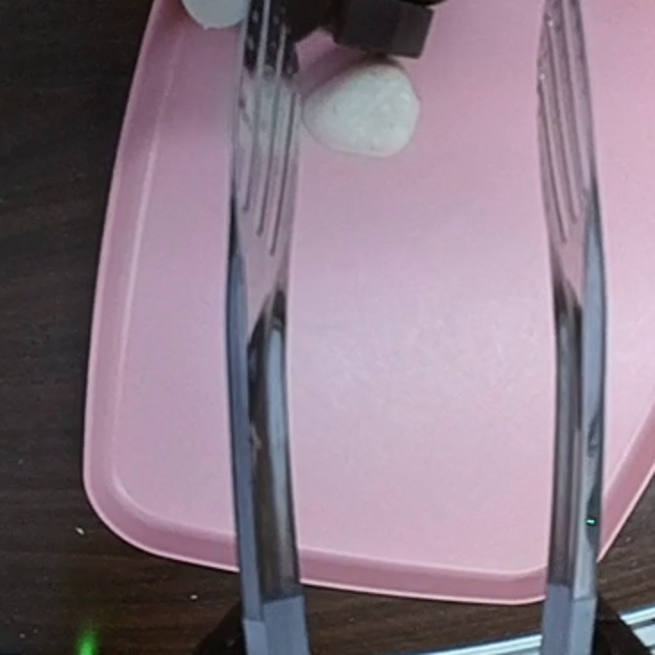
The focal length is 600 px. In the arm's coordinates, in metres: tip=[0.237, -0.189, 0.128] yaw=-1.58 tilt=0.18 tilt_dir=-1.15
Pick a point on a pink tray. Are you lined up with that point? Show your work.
Pink tray: pixel (420, 361)
Where the gripper would land: (364, 340)
Error right in the image: about 0.020 m
Error up in the image: about -0.010 m
Image right, in the arm's axes = (cos(yaw), sin(yaw)) = (cos(-1.58), sin(-1.58)) = (-0.009, -1.000)
Image up, in the arm's axes = (-sin(yaw), cos(yaw)) = (1.000, -0.009)
Move = error right * image right + error up * image up = 0.020 * (-0.009, -1.000) + (-0.010) * (1.000, -0.009) = (-0.010, -0.020) m
New position = tip + move = (0.237, -0.189) + (-0.010, -0.020) = (0.227, -0.209) m
Distance to move = sqrt((-0.010)^2 + (-0.020)^2) = 0.022 m
Lined up (within 0.02 m)? 0.022 >= 0.02, so no
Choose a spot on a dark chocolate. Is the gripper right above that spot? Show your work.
Dark chocolate: pixel (375, 24)
Where the gripper would land: (364, 340)
Error right in the image: about 0.003 m
Error up in the image: about 0.100 m
Image right, in the arm's axes = (cos(yaw), sin(yaw)) = (cos(-1.58), sin(-1.58)) = (-0.009, -1.000)
Image up, in the arm's axes = (-sin(yaw), cos(yaw)) = (1.000, -0.009)
Move = error right * image right + error up * image up = 0.003 * (-0.009, -1.000) + 0.100 * (1.000, -0.009) = (0.100, -0.004) m
New position = tip + move = (0.237, -0.189) + (0.100, -0.004) = (0.337, -0.193) m
Distance to move = sqrt(0.100^2 + (-0.004)^2) = 0.100 m
Lined up (within 0.02 m)? 0.100 >= 0.02, so no
